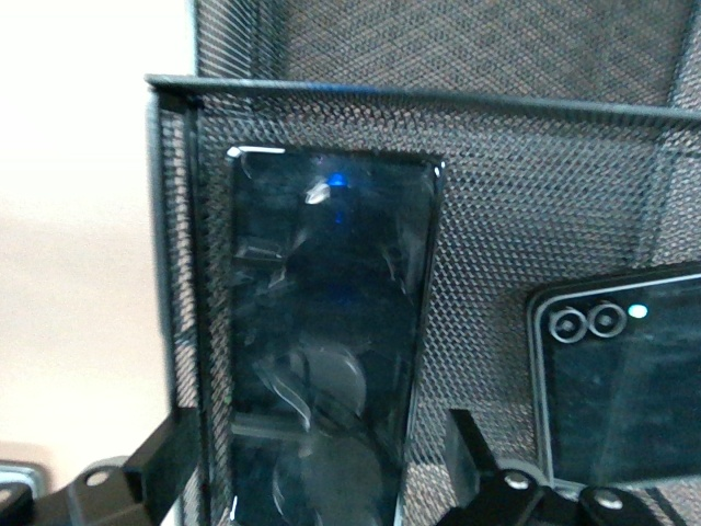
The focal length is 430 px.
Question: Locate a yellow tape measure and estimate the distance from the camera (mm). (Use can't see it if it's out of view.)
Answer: can't see it

Question: Robot, is the small squarish black phone located at column 624, row 384 under 200 millimeters from your finger tips? Yes or no? (Use can't see it if it's out of view.)
Answer: yes

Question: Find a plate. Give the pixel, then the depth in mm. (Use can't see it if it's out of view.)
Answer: can't see it

Question: From the wrist camera view, how far is the long slim black phone located at column 329, row 329 from the fingertips? (Use can't see it if it's out of view.)
Answer: 51 millimeters in a straight line.

